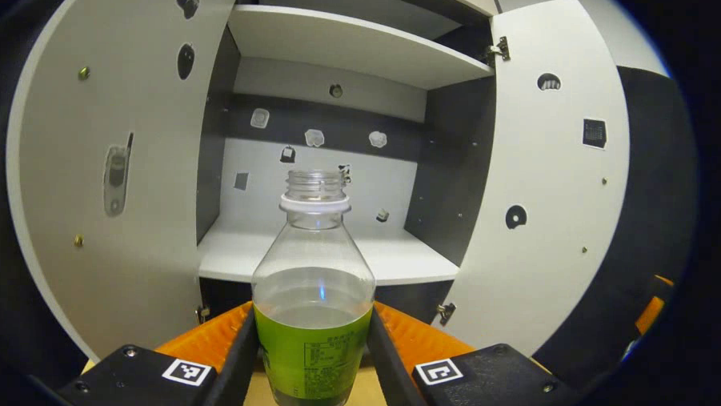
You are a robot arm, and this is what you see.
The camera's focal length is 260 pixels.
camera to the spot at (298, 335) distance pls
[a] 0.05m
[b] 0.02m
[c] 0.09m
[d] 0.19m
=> [c]
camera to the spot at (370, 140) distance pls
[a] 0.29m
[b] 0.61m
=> [b]
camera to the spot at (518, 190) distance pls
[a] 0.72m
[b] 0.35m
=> [b]
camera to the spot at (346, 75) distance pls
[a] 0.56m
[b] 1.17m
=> [a]
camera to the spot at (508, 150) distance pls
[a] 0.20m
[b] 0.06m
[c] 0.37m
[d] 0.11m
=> [c]
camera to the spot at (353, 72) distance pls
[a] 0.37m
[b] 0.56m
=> [b]
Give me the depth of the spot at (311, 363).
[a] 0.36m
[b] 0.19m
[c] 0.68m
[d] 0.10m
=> [d]
